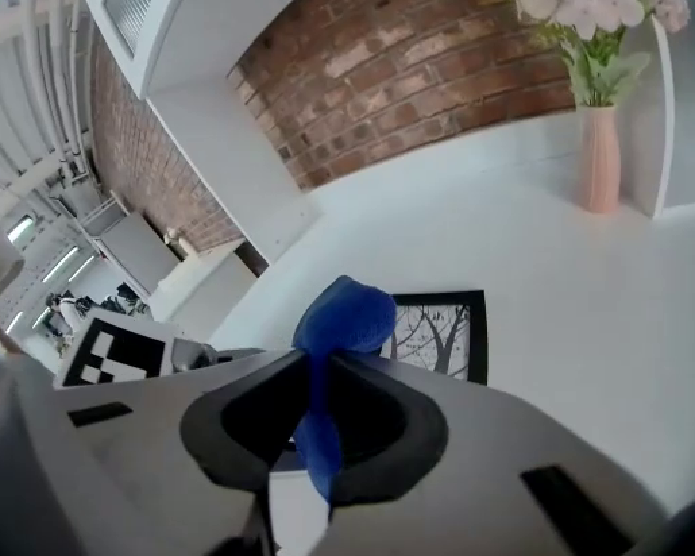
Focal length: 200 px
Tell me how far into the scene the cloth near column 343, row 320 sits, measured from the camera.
It's 11.3 cm away.
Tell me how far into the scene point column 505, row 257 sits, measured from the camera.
It's 21.2 cm away.
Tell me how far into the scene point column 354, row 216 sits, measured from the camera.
It's 47.8 cm away.
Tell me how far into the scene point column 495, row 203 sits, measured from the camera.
It's 27.8 cm away.
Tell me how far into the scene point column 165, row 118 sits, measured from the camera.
It's 24.5 cm away.
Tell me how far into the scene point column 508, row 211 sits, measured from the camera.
It's 25.4 cm away.
